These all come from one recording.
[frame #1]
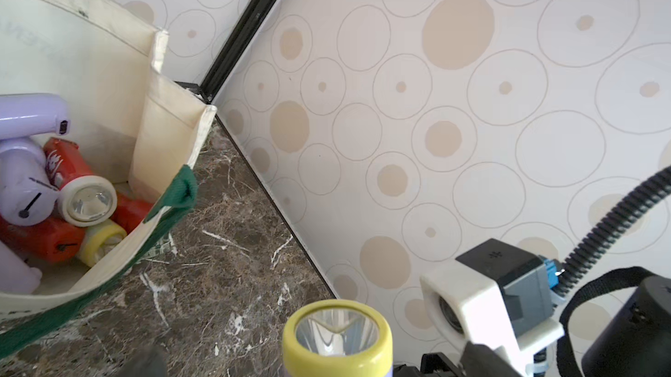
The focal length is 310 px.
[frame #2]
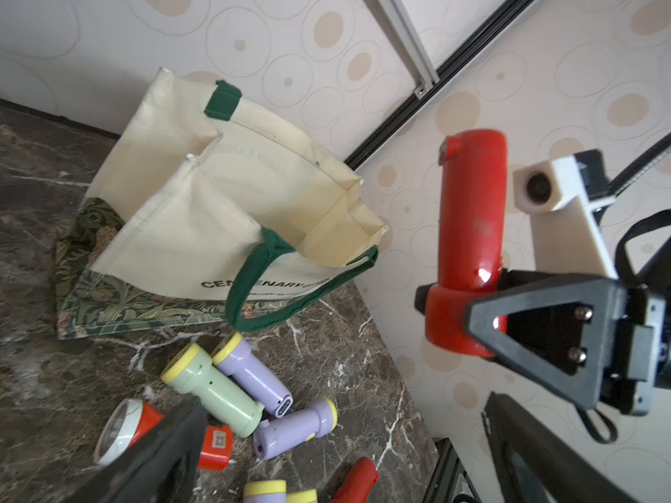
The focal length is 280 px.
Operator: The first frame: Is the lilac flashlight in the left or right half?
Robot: left
